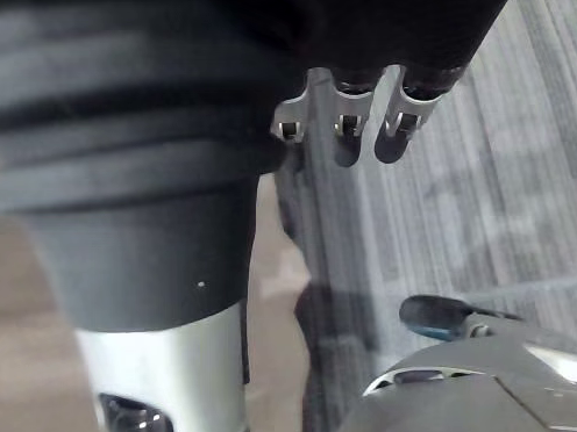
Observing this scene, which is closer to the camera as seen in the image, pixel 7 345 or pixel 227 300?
pixel 227 300

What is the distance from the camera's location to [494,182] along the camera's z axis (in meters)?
0.580

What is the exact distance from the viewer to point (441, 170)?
2.043ft

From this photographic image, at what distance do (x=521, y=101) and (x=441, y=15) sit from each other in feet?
2.130

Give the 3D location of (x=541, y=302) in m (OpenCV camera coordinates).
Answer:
(0.378, 0.129, 0.504)

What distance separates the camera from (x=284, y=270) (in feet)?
1.400

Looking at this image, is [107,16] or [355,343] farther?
[355,343]

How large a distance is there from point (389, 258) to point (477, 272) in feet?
0.468

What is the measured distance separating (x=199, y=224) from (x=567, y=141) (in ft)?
2.232

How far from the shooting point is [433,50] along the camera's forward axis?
8.8 cm

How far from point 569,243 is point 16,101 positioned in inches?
25.70

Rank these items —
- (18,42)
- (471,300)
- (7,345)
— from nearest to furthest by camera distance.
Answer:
(18,42), (7,345), (471,300)

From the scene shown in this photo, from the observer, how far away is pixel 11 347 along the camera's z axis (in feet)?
0.556

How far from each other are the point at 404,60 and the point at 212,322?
7.9 cm

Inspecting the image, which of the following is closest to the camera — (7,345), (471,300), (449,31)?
(449,31)

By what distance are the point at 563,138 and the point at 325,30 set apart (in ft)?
2.128

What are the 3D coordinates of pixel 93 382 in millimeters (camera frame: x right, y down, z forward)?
(-35, 30, 62)

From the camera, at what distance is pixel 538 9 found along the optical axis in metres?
0.626

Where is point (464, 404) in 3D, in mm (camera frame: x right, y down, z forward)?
(48, 51, 90)

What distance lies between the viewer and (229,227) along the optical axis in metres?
0.063

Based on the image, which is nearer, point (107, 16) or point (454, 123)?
point (107, 16)

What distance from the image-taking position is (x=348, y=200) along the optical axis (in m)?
0.683

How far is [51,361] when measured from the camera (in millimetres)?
182
